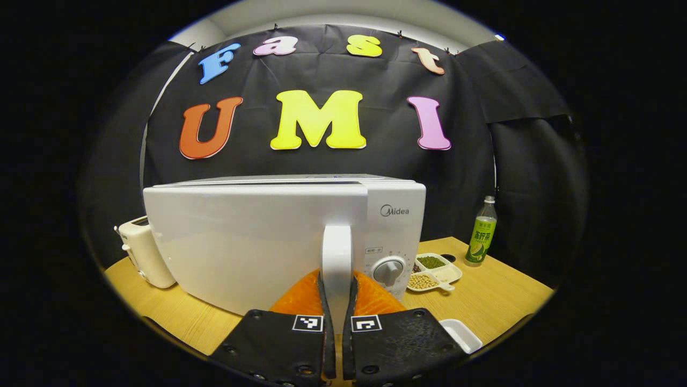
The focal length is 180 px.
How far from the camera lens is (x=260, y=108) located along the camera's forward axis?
49.9cm

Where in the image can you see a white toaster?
(141, 253)

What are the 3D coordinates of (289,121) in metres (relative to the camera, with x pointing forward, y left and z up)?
(0.526, 0.185, 0.297)

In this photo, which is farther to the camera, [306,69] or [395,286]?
[306,69]

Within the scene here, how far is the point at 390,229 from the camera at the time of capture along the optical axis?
160mm

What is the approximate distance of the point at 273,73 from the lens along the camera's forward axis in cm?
48.3

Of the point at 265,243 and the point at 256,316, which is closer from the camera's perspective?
the point at 256,316

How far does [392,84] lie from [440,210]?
632 millimetres

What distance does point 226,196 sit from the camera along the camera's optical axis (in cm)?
12.9

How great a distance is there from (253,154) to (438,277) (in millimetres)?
657

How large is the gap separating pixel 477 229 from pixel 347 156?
1.527ft

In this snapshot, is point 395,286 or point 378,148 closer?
point 395,286

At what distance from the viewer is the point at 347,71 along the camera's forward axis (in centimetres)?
53.4

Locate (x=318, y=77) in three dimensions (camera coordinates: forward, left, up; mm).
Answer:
(520, 95, 535)

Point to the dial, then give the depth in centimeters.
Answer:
(389, 270), 16.4 centimeters

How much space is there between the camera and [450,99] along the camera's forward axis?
56.1 centimetres

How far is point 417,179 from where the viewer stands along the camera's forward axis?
1.934 feet

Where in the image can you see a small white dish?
[460,333]

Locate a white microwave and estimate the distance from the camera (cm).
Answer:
(257, 237), 13.6 cm

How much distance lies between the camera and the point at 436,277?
28.2 centimetres

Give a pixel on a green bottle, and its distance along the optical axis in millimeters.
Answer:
(481,234), 288 millimeters

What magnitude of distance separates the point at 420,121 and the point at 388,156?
22.9 centimetres
